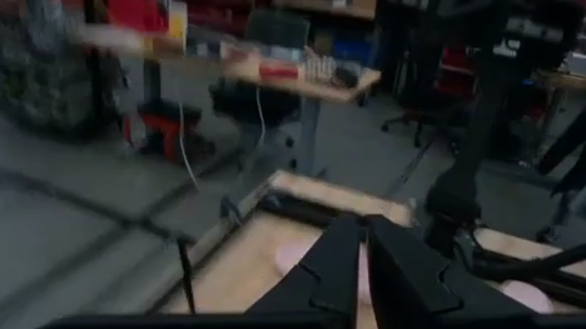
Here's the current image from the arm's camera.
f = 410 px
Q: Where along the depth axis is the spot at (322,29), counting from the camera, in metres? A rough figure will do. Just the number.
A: 5.08
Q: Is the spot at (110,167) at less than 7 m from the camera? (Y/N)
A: Y.
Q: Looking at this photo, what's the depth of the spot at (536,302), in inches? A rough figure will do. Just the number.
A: 24
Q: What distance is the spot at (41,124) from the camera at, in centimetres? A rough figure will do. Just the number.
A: 316
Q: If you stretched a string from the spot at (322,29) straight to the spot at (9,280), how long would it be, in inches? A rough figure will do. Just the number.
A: 167
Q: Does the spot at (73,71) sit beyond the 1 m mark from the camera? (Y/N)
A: Y.
